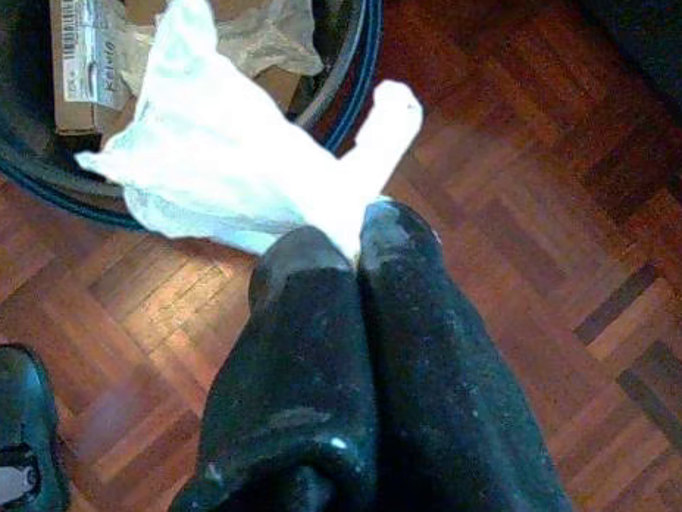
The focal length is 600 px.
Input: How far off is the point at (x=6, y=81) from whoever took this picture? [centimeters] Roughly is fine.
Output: 45 cm.
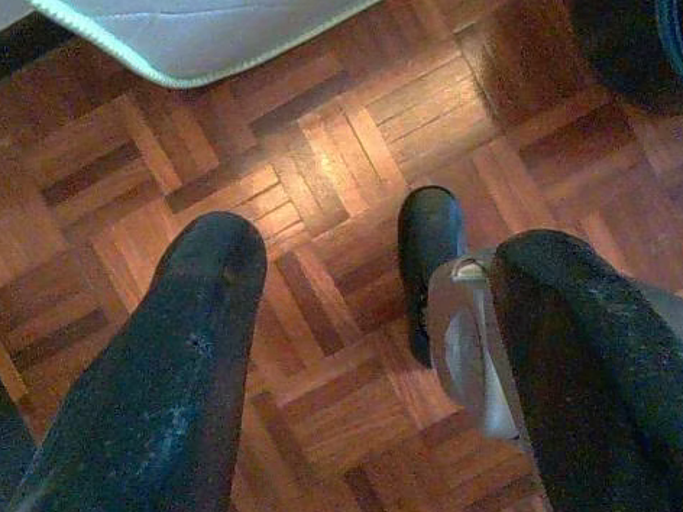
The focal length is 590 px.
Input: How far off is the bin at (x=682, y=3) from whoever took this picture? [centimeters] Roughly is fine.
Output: 40 cm.
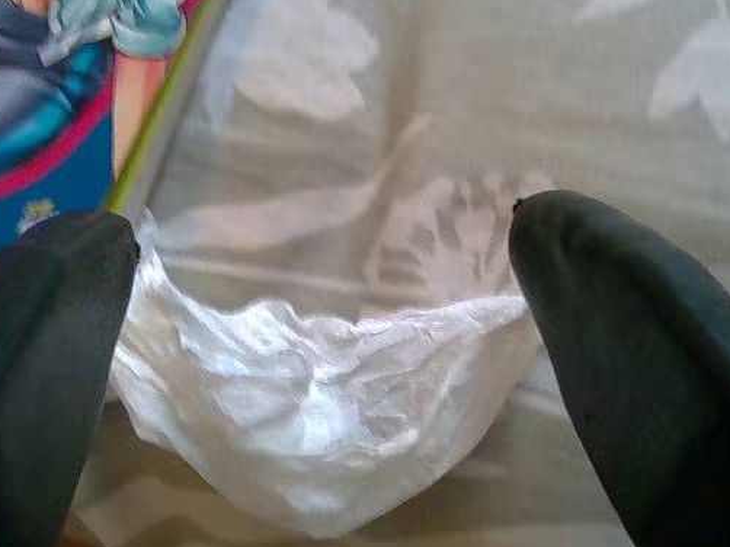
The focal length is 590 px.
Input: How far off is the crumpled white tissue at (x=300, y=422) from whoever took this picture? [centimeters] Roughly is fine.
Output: 11 cm.
